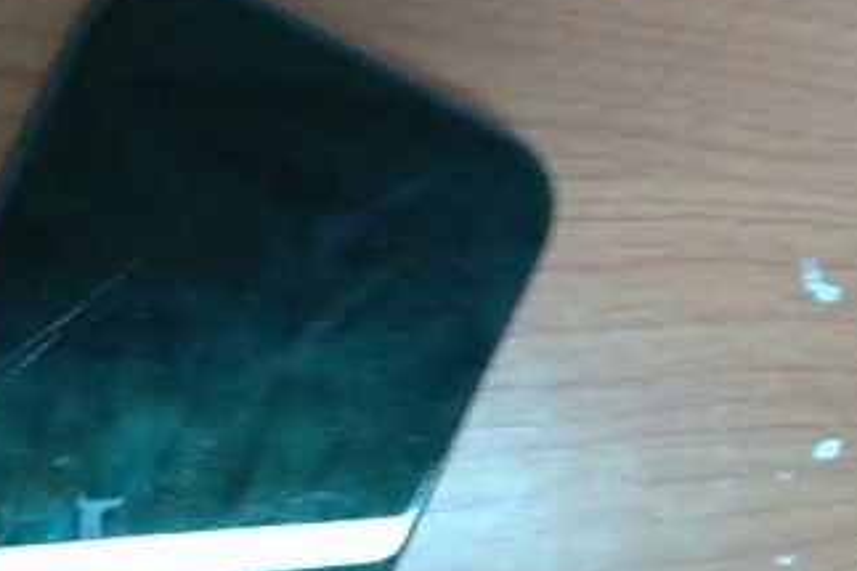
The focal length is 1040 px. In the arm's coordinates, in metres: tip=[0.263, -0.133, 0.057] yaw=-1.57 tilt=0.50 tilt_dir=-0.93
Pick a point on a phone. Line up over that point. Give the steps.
Phone: at (237, 282)
Going straight down, the gripper lands at: (258, 355)
Gap right in the image ≈ -0.003 m
Gap up in the image ≈ 0.011 m
Image right, in the arm's axes = (cos(yaw), sin(yaw)) = (cos(-1.57), sin(-1.57)) = (0.001, -1.000)
Image up, in the arm's axes = (-sin(yaw), cos(yaw)) = (1.000, 0.001)
Move = gap right × image right + gap up × image up = -0.003 × (0.001, -1.000) + 0.011 × (1.000, 0.001) = (0.011, 0.003) m
Target = tip + move = (0.263, -0.133) + (0.011, 0.003) = (0.274, -0.130) m
Length of the move = √(0.011² + 0.003²) = 0.011 m
Lined up to begin with (within 0.02 m)? 0.011 < 0.02, so yes
